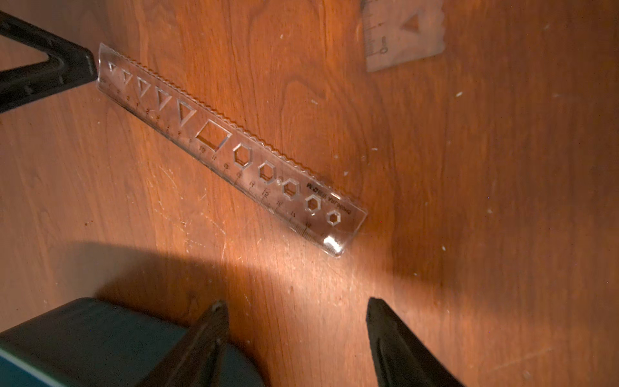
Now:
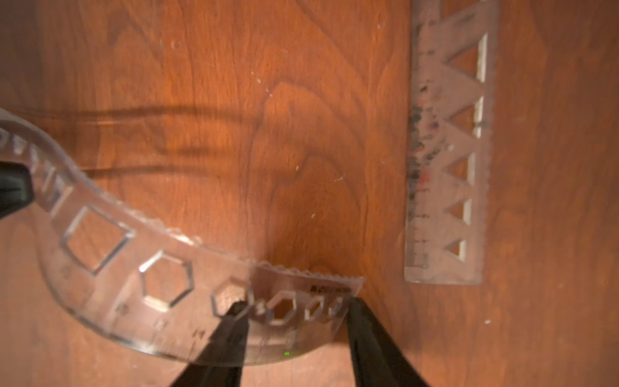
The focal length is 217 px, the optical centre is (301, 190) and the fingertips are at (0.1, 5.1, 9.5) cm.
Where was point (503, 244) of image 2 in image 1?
[467, 0]
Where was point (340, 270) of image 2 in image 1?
[309, 81]
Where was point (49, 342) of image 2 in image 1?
[134, 188]
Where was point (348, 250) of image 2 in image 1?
[314, 59]
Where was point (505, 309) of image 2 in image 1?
[478, 74]
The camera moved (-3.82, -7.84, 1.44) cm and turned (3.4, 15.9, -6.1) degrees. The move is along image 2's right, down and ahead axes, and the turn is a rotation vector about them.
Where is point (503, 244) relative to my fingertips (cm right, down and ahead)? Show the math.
In image 1: (467, 0)
Lens distortion: small, but non-square pixels can throw off triangulation
Estimated depth ≈ 8.9 cm
Right of the camera = (x - centre x) · depth / focal length = (503 - 301) · 8.9 / 217 = 8.3 cm
Down from the camera = (y - centre y) · depth / focal length = (244 - 190) · 8.9 / 217 = 2.2 cm
From the fingertips = (right, down, depth) - fingertips = (8.3, 2.2, 8.9) - (0.1, 5.1, 9.5) = (8.2, -2.9, -0.6) cm
Would closing now pinch that exact spot? no
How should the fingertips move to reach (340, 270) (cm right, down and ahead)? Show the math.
In image 1: (309, 81)
Lens distortion: small
Corrected for the turn = (309, 81) rotated by (-3.4, -15.9, 6.1) degrees = (259, 93)
Parallax in y = 93 - 270 = -177 px
Pixels from centre = 93 - 190 = -97 px
Depth = (focal length · move down - pixels from centre · move ahead) / parallax = (217 · (-7.84) - (-97) · 1.44) / (-177) = (-1701.28 - (-139.68)) / (-177) = -1561.6 / (-177) = 8.8 cm
Right of the camera ≈ 1.6 cm
Down from the camera ≈ 3.0 cm
From the fingertips = (right, down, depth) - fingertips = (1.6, 3.0, 8.8) - (0.1, 5.1, 9.5) = (1.5, -2.1, -0.7) cm
Would closing now pinch that exact spot? no
